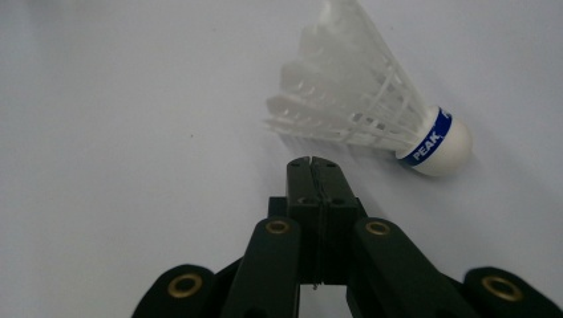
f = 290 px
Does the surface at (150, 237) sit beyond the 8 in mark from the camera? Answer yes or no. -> No.
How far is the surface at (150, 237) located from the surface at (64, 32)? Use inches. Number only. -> 6.4
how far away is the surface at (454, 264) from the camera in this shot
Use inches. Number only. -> 4.3
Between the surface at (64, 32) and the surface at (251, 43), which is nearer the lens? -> surface at (251, 43)
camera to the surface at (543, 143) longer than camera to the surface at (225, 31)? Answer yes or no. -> No.
